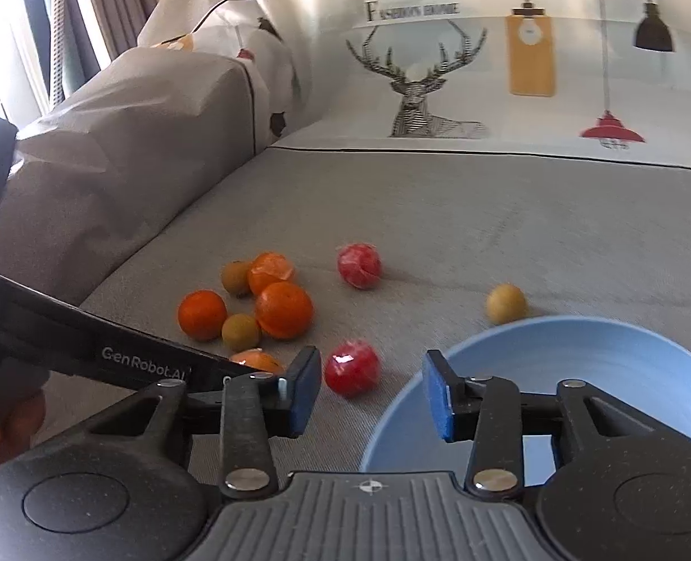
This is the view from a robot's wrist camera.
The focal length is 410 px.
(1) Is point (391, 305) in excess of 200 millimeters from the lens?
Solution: yes
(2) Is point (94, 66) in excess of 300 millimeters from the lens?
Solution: yes
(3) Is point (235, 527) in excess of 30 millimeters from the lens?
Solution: yes
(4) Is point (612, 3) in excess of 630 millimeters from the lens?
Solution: no
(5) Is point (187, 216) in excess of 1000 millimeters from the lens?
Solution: no
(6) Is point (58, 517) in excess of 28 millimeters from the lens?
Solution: yes
